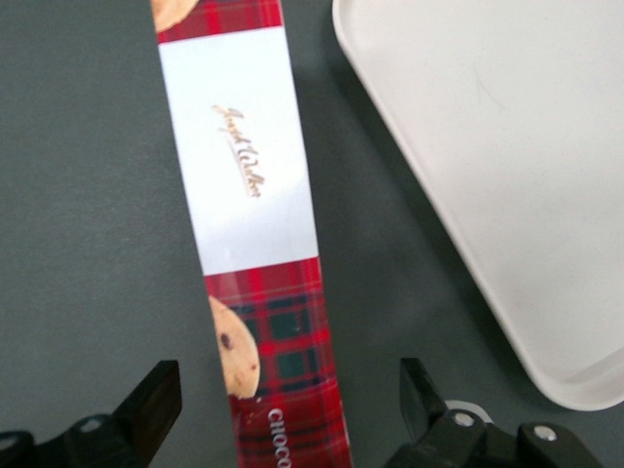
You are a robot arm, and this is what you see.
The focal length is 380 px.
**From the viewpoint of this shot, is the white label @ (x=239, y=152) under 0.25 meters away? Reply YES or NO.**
YES

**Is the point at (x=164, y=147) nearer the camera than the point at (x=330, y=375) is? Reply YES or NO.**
NO

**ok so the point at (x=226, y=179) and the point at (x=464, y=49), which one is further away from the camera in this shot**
The point at (x=464, y=49)

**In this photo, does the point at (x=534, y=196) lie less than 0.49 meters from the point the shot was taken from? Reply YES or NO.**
YES

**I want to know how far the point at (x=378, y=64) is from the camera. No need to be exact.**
Around 0.19 meters

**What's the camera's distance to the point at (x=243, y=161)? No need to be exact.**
Around 0.11 meters

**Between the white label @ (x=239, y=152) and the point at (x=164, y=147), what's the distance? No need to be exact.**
Around 0.10 meters

